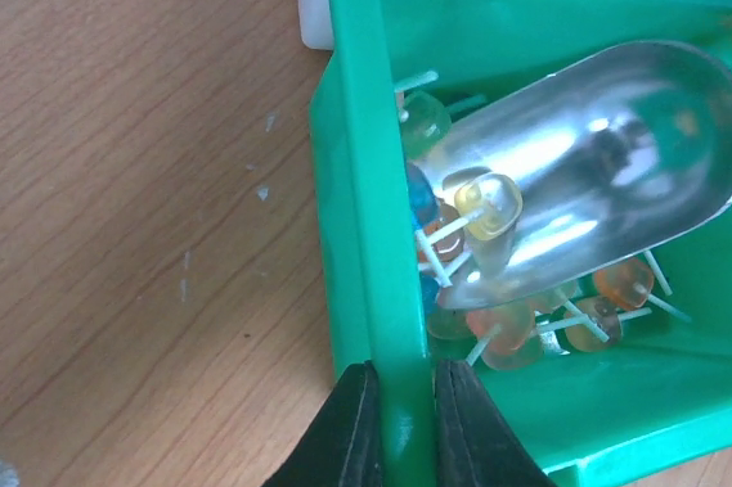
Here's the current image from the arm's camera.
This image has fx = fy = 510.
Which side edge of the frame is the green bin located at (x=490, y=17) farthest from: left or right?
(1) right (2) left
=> 2
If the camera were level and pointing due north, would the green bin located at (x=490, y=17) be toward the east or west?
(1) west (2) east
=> 2
